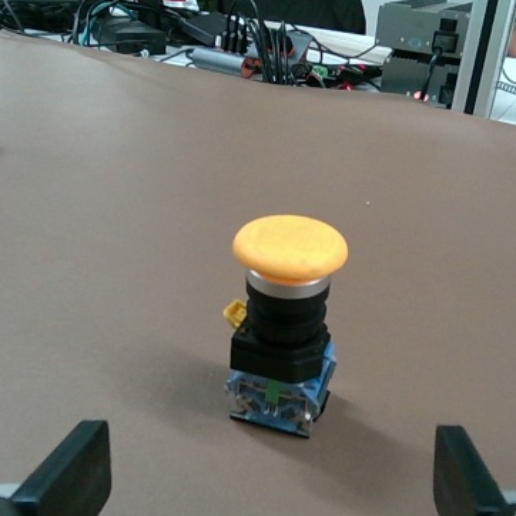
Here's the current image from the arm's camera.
Along the camera's viewing axis, the button at (288, 320) is 18.3 cm out.
Looking through the wrist camera, the vertical separation between the gripper's forward line and the button at (288, 320) is 3.6 cm up.
The left/right displacement of the button at (288, 320) relative to the tool tip is 0.4 cm to the right.
